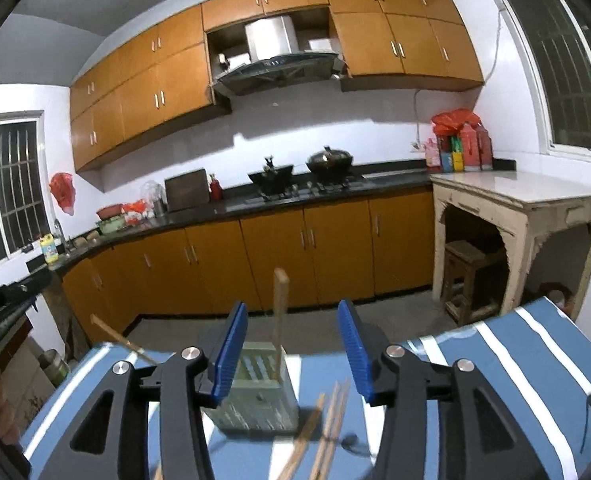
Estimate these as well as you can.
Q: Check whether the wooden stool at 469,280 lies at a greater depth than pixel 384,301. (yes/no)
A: No.
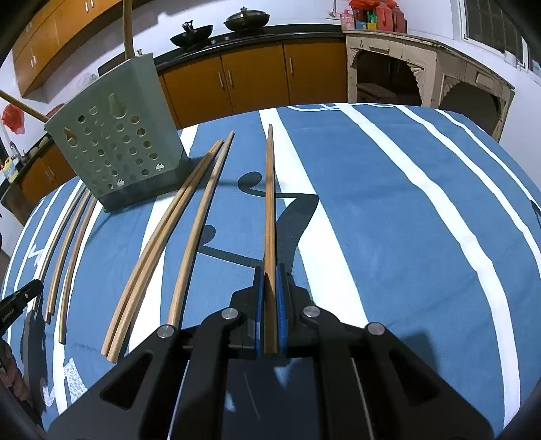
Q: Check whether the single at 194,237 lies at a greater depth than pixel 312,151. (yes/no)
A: No.
